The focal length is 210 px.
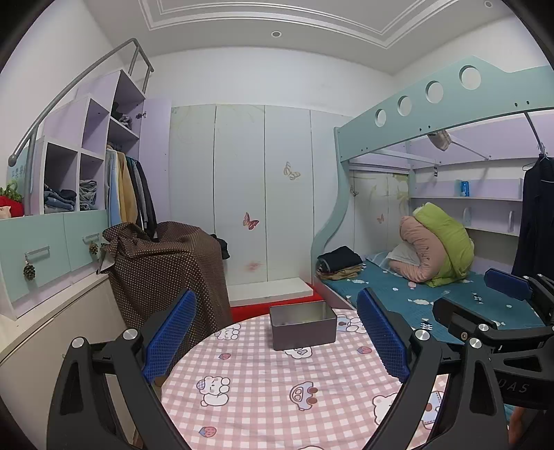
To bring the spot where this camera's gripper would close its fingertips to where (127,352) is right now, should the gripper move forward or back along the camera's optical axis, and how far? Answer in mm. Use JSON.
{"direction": "back", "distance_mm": 74}

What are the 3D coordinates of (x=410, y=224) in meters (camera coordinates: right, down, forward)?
(1.056, -0.057, 1.477)

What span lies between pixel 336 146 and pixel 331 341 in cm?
170.8

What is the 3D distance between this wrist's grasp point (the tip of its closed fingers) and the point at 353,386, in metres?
0.316

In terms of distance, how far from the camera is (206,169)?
1549 millimetres

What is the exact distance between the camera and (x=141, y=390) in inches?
1.68

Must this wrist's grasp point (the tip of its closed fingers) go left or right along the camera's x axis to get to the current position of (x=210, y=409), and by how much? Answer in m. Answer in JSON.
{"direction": "left", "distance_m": 0.111}

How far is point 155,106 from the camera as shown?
1.284 metres

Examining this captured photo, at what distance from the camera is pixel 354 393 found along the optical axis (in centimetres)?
27.2

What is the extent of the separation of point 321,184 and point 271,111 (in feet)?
2.481

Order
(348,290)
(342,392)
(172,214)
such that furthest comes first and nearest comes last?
1. (172,214)
2. (348,290)
3. (342,392)

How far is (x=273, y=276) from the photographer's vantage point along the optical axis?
5.796ft

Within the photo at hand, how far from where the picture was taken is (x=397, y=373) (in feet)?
0.205

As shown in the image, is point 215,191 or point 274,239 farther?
point 274,239

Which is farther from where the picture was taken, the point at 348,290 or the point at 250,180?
the point at 250,180

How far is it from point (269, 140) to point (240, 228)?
2.470 feet

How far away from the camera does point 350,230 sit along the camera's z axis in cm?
186.4

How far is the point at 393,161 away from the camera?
1.858m

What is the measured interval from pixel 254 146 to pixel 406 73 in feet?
6.773

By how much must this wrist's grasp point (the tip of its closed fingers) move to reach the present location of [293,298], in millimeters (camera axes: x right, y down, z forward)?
(106, 440, 1340)

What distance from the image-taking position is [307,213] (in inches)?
69.67

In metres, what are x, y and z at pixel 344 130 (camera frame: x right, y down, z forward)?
(0.550, -0.838, 1.577)

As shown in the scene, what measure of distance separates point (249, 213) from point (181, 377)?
141.6 centimetres

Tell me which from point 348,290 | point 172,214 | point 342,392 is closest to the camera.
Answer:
point 342,392

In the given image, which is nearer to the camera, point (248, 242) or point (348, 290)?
point (348, 290)

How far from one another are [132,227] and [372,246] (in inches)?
77.85

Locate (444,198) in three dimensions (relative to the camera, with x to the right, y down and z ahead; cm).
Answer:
(152.6, -30.4, 151.9)
